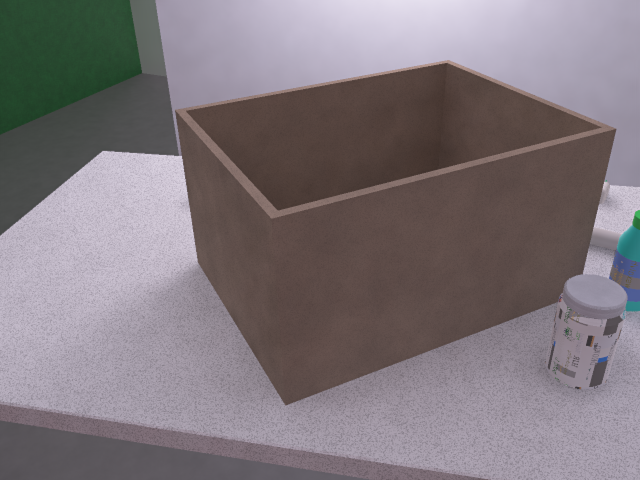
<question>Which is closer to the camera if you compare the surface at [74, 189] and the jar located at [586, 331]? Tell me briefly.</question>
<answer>The jar located at [586, 331] is closest.</answer>
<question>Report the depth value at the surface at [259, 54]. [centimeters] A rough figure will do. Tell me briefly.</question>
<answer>The camera is 141 centimeters from the surface at [259, 54].</answer>
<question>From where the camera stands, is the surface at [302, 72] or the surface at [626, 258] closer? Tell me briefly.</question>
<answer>That's the surface at [626, 258].</answer>
